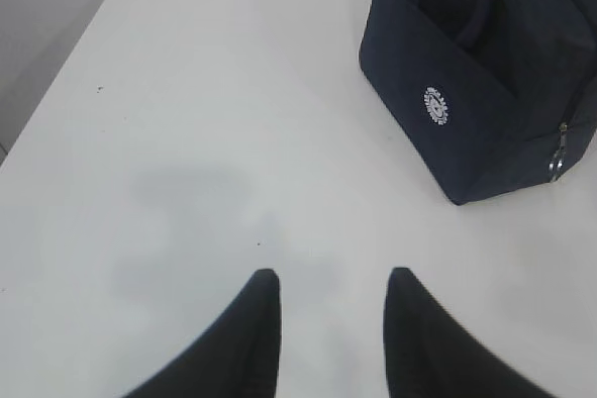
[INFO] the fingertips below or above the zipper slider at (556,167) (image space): below
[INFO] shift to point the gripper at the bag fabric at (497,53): right by 103 mm, up by 32 mm
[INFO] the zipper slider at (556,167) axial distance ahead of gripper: 236 mm
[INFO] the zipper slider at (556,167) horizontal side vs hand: right
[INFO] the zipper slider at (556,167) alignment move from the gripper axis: right by 163 mm, down by 52 mm
